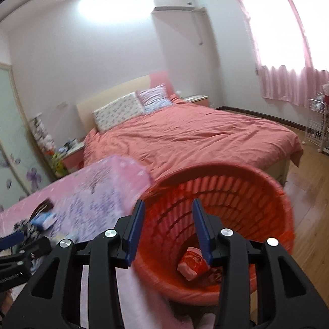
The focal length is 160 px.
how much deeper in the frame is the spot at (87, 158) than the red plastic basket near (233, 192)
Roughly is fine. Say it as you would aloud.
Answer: one hundred eight centimetres
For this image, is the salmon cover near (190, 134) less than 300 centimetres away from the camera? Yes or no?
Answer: yes
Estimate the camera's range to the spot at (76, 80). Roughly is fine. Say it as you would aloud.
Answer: one hundred eighty-three centimetres
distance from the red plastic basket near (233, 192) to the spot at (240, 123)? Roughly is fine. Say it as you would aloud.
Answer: ninety-two centimetres
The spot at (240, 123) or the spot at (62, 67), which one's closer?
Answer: the spot at (240, 123)
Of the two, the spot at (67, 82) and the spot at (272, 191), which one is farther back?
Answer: the spot at (67, 82)
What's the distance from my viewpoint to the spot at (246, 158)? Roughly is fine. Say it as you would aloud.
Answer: seventy centimetres
